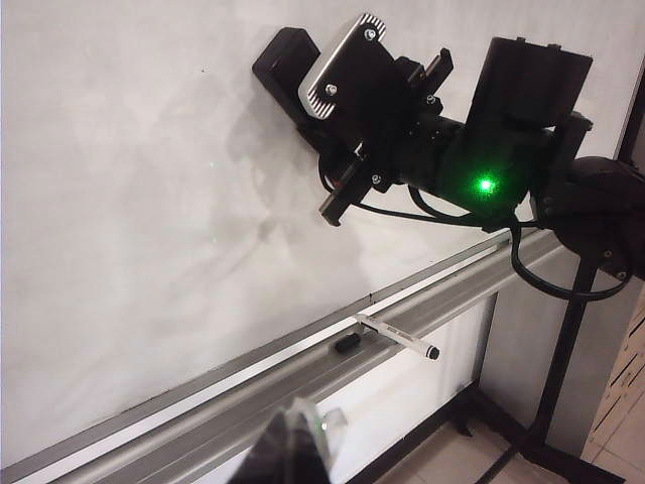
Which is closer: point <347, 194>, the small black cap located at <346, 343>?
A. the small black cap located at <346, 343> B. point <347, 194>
B. point <347, 194>
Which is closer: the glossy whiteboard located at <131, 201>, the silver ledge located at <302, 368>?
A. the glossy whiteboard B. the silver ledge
A. the glossy whiteboard
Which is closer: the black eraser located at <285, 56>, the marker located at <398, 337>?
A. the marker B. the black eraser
B. the black eraser
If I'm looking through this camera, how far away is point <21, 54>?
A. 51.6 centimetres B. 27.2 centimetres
B. 27.2 centimetres
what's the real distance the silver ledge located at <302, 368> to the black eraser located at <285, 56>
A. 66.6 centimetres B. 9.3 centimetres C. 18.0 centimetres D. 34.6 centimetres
D. 34.6 centimetres
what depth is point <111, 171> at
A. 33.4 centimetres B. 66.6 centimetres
A. 33.4 centimetres
